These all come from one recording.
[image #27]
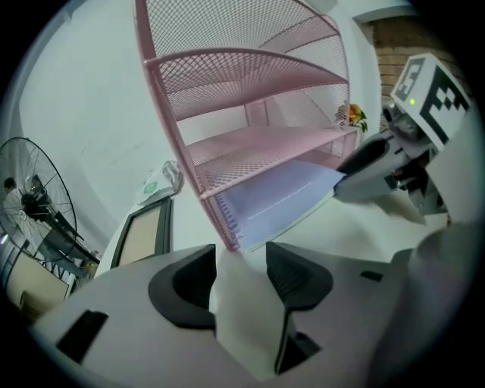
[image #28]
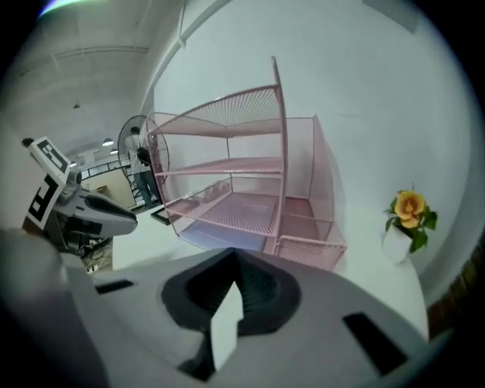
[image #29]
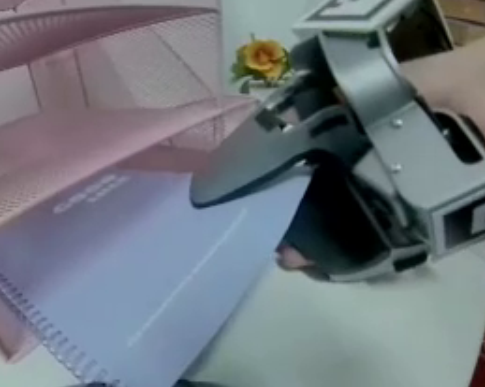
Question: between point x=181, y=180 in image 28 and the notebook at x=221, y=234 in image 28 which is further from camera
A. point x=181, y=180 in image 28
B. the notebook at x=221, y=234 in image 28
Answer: A

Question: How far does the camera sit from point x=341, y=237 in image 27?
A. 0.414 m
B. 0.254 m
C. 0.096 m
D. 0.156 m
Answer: C

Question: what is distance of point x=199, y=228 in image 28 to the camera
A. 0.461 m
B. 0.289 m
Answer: B

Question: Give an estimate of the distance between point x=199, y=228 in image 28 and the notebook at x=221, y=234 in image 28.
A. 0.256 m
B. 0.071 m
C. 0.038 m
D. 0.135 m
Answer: B

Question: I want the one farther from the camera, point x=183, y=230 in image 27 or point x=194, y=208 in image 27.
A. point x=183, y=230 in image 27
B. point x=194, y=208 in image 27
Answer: B

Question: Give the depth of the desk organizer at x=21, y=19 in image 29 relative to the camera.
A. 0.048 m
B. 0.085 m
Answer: B

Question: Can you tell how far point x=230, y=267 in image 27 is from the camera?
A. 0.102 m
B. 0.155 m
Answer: A

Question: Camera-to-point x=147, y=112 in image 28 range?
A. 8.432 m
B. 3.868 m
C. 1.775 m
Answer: C

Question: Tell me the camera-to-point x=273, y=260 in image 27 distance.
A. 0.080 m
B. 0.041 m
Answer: A

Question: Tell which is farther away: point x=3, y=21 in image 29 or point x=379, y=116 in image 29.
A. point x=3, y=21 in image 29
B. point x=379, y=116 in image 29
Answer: B

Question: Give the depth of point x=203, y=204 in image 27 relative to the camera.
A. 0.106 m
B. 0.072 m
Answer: B

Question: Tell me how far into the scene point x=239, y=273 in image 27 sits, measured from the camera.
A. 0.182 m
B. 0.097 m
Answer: B

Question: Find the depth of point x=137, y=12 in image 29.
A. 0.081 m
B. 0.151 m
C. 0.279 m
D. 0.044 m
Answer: B

